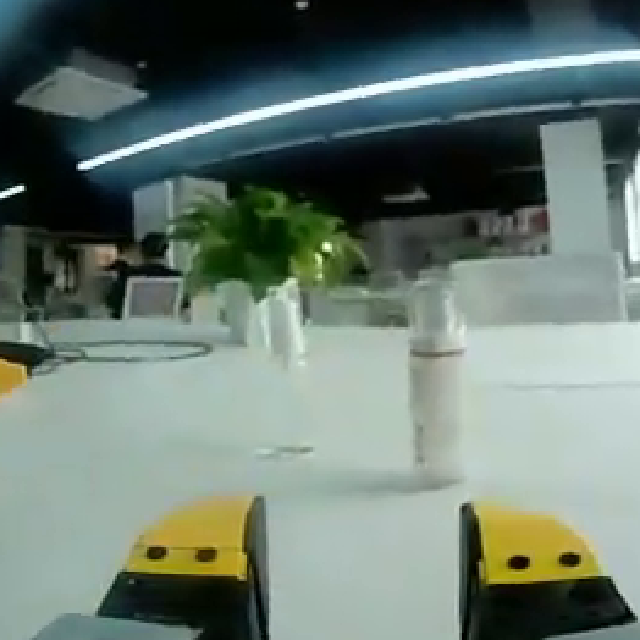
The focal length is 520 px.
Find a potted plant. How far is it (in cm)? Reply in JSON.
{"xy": [265, 240], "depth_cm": 95.0}
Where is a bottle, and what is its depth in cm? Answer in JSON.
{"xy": [438, 338], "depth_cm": 30.5}
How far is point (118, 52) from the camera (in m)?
3.197
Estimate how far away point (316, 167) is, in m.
5.192
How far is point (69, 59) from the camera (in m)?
3.042
